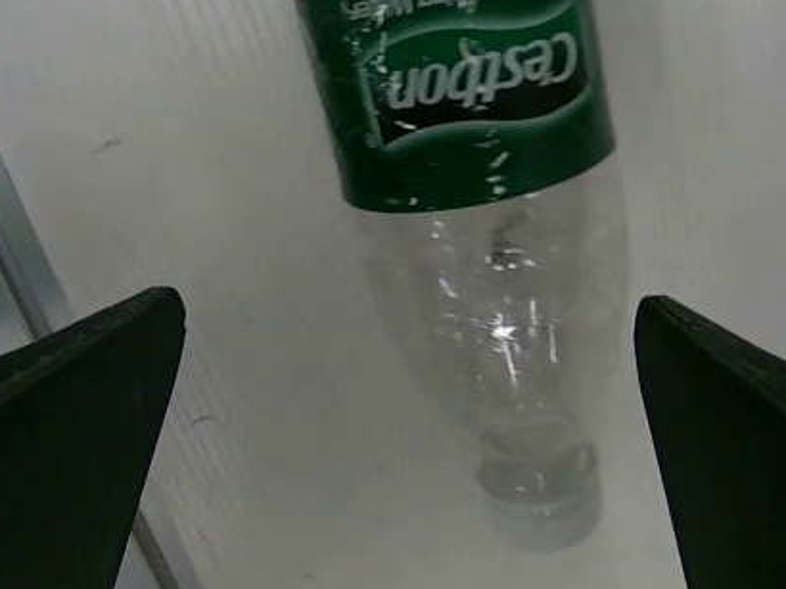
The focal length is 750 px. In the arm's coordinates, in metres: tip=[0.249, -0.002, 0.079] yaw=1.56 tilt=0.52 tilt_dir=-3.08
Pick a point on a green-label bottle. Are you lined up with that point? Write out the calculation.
Green-label bottle: pixel (457, 102)
Going straight down, the gripper lands at: (424, 190)
Error right in the picture ≈ 0.010 m
Error up in the picture ≈ 0.037 m
Picture right, in the arm's axes = (cos(yaw), sin(yaw)) = (cos(1.56), sin(1.56)) = (0.011, 1.000)
Picture up, in the arm's axes = (-sin(yaw), cos(yaw)) = (-1.000, 0.011)
Move = error right × picture right + error up × picture up = 0.010 × (0.011, 1.000) + 0.037 × (-1.000, 0.011) = (-0.037, 0.010) m
Target = tip + move = (0.249, -0.002) + (-0.037, 0.010) = (0.212, 0.008) m
Length of the move = √((-0.037)² + 0.010²) = 0.038 m
Lined up (within 0.02 m)? 0.038 ≥ 0.02, so no
